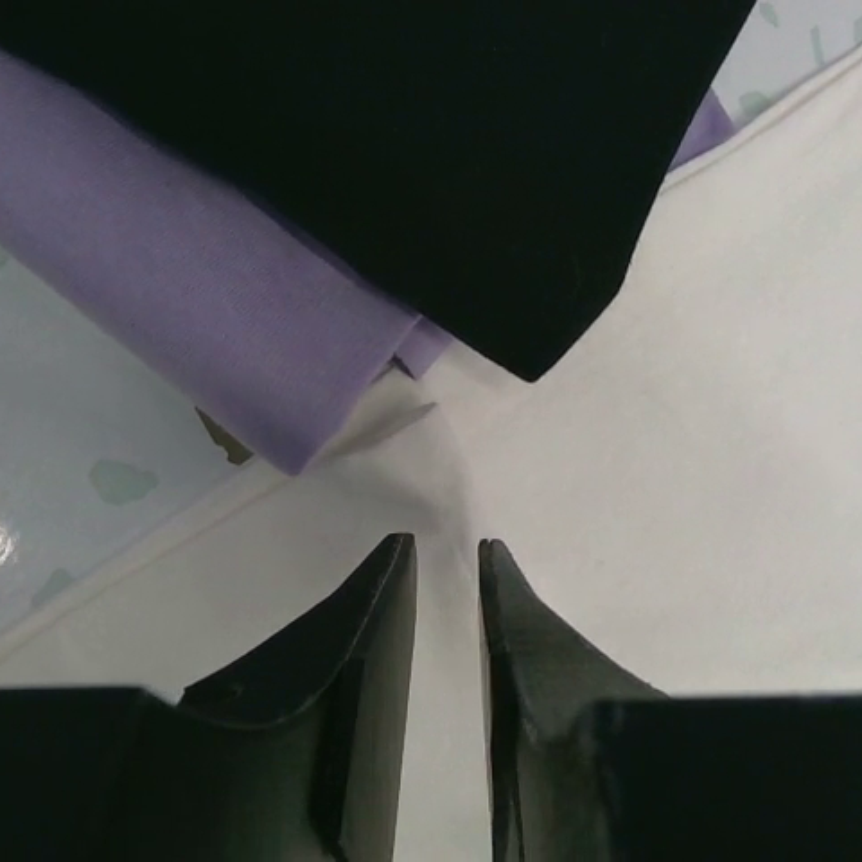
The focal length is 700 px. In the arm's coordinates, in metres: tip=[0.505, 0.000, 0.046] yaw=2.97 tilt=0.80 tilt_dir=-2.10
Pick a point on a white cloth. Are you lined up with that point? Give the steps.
White cloth: at (760, 413)
Going straight down, the gripper lands at: (406, 519)
Error right in the image ≈ 0.111 m
Error up in the image ≈ 0.024 m
Image right, in the arm's axes = (cos(yaw), sin(yaw)) = (cos(2.97), sin(2.97)) = (-0.985, 0.171)
Image up, in the arm's axes = (-sin(yaw), cos(yaw)) = (-0.171, -0.985)
Move = error right × image right + error up × image up = 0.111 × (-0.985, 0.171) + 0.024 × (-0.171, -0.985) = (-0.113, -0.005) m
New position = tip + move = (0.505, 0.000) + (-0.113, -0.005) = (0.392, -0.005) m
Length of the move = √((-0.113)² + (-0.005)²) = 0.113 m
Lined up (within 0.02 m)? 0.113 ≥ 0.02, so no
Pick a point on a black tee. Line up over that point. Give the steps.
Black tee: at (437, 144)
Going straight down, the gripper lands at: (406, 519)
Error right in the image ≈ -0.004 m
Error up in the image ≈ 0.081 m
Image right, in the arm's axes = (cos(yaw), sin(yaw)) = (cos(2.97), sin(2.97)) = (-0.985, 0.171)
Image up, in the arm's axes = (-sin(yaw), cos(yaw)) = (-0.171, -0.985)
Move = error right × image right + error up × image up = -0.004 × (-0.985, 0.171) + 0.081 × (-0.171, -0.985) = (-0.010, -0.080) m
New position = tip + move = (0.505, 0.000) + (-0.010, -0.080) = (0.495, -0.080) m
Length of the move = √((-0.010)² + (-0.080)²) = 0.081 m
Lined up to begin with (within 0.02 m)? 0.081 ≥ 0.02, so no
